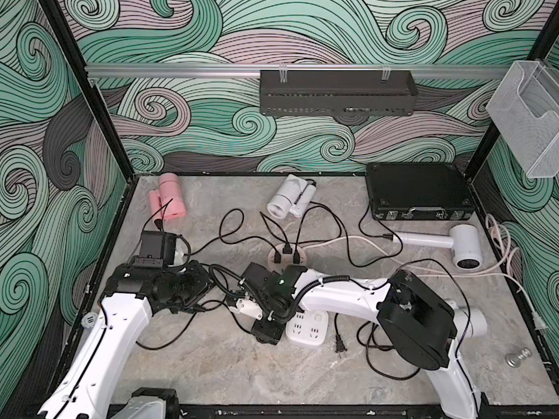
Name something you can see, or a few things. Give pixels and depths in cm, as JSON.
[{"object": "black corner frame post", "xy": [481, 159], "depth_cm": 119.2}, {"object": "black left corner post", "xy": [95, 95], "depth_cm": 101.5}]
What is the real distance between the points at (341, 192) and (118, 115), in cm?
74.2
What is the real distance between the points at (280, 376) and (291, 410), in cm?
7.1
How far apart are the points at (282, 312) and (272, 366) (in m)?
0.235
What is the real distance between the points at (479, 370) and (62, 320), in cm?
102.0
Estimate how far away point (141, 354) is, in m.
0.846
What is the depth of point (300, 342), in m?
0.852
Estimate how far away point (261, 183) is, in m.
1.212
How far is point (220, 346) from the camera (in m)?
0.865
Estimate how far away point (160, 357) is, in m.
0.848
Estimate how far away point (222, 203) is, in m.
1.165
